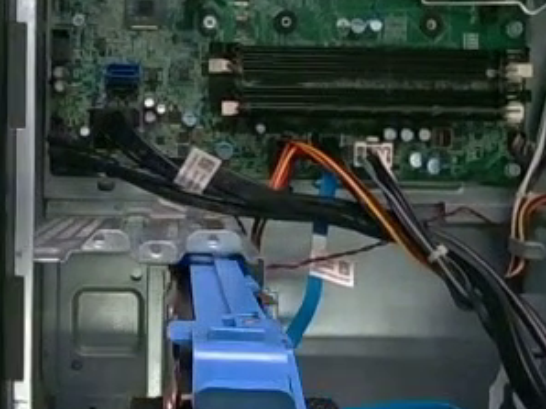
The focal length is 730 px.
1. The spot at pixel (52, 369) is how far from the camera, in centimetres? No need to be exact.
Around 38 centimetres.
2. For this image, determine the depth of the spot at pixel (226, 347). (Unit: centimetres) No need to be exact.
Around 14 centimetres.
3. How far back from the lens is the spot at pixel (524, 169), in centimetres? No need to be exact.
Around 39 centimetres.
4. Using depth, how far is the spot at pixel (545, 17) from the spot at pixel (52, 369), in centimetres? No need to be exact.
Around 32 centimetres.
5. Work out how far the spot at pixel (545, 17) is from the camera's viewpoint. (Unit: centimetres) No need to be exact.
Around 40 centimetres.
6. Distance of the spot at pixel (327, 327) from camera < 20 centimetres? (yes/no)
No.
